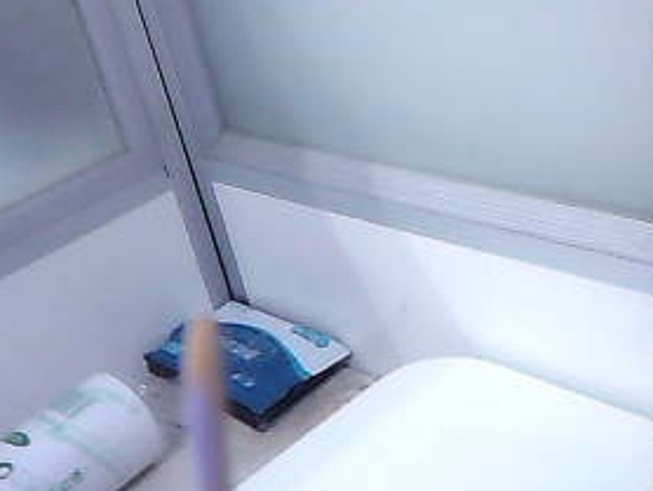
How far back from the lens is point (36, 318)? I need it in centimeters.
It's roughly 72.1cm from the lens.

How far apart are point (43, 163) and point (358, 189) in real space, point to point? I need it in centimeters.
Roughly 22.2cm.

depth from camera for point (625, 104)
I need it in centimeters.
Looks like 48.9cm.

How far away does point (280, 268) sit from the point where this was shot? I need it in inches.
About 30.1in from the camera.

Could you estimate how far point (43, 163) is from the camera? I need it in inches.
Its depth is about 28.7in.

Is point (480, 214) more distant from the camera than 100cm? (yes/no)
no

